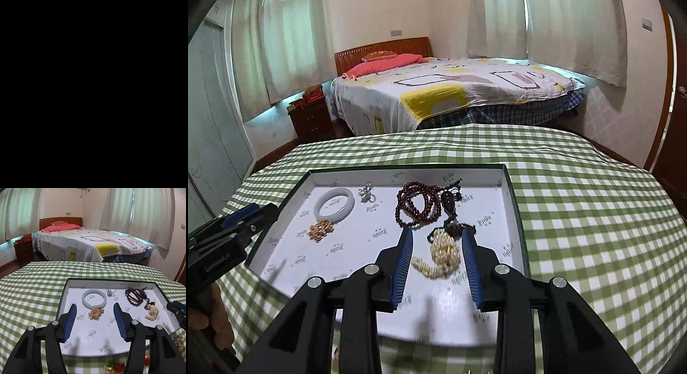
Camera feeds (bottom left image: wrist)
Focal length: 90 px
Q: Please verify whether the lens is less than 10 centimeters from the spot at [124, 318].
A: Yes
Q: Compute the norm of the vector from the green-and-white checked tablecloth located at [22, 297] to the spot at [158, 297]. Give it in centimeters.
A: It's about 48.3 centimeters.
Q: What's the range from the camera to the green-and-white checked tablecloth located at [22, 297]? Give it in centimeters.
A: Depth: 22.0 centimeters.
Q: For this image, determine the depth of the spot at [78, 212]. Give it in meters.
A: Depth: 2.117 meters.
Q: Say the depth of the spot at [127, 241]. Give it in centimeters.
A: 97.6 centimeters.
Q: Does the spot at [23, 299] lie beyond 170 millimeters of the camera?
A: Yes
